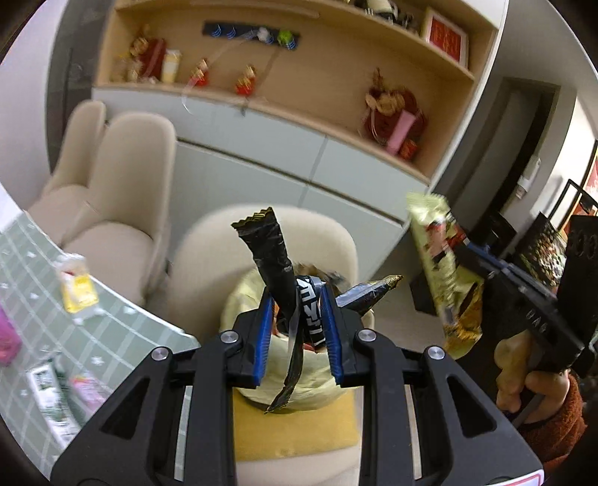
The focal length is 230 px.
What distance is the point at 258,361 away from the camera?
0.070 metres

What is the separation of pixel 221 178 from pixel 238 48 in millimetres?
647

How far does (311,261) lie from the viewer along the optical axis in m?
0.435

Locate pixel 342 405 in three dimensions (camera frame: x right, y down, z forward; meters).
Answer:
(0.112, 0.408, 0.445)

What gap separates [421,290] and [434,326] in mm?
336

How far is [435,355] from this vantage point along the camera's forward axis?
6.1 centimetres

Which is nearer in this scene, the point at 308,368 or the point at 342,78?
the point at 308,368

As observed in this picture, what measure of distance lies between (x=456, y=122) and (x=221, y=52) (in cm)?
106.5

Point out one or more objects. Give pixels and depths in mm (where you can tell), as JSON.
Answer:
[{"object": "green tiled table", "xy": [123, 329], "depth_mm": 242}, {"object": "yellow packet", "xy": [77, 284]}, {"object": "pale yellow bag-lined bin", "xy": [310, 378], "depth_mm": 247}]

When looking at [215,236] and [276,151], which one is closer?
[215,236]

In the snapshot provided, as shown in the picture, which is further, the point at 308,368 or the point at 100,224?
the point at 100,224

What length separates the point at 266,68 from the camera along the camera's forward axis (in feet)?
2.712

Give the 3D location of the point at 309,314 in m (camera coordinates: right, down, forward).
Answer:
(0.007, 0.040, 0.116)

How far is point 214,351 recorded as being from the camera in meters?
0.069

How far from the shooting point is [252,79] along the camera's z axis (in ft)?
2.718

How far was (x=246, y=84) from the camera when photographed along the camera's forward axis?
831 millimetres

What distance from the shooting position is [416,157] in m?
0.873

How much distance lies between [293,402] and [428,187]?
0.821 metres
